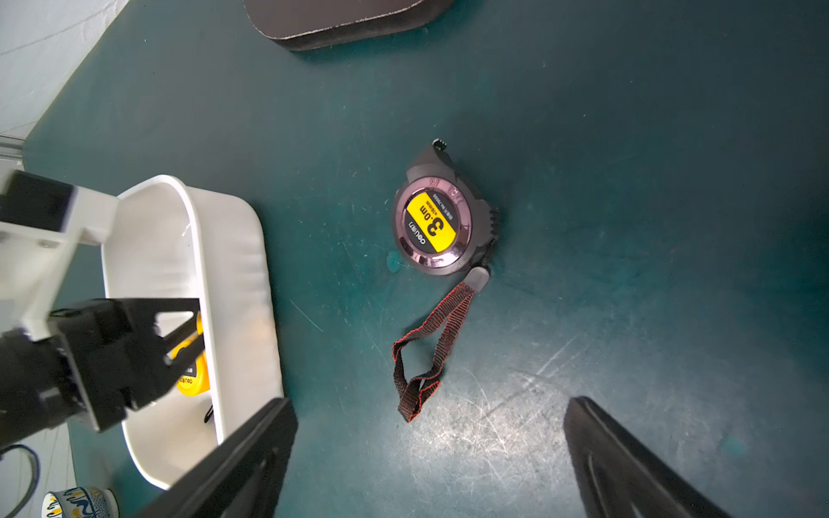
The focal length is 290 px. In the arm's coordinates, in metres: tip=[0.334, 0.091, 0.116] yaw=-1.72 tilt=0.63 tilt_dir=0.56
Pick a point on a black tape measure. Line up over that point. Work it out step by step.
Black tape measure: at (444, 220)
Spot straight below the gripper: (494, 335)
Offset right in the picture ≈ -0.019 m
Offset up in the picture ≈ 0.069 m
Picture right, in the arm's axes = (cos(yaw), sin(yaw)) = (cos(-1.72), sin(-1.72)) = (-0.149, -0.989)
Picture up, in the arm's axes = (-sin(yaw), cos(yaw)) = (0.989, -0.149)
Move = offset right * picture right + offset up * picture up = -0.019 * (-0.149, -0.989) + 0.069 * (0.989, -0.149) = (0.071, 0.009) m
New position = tip + move = (0.334, 0.091) + (0.071, 0.009) = (0.405, 0.100) m
Length of the move = sqrt(0.071^2 + 0.009^2) = 0.072 m
Lined up already (within 0.02 m)? 0.072 >= 0.02, so no
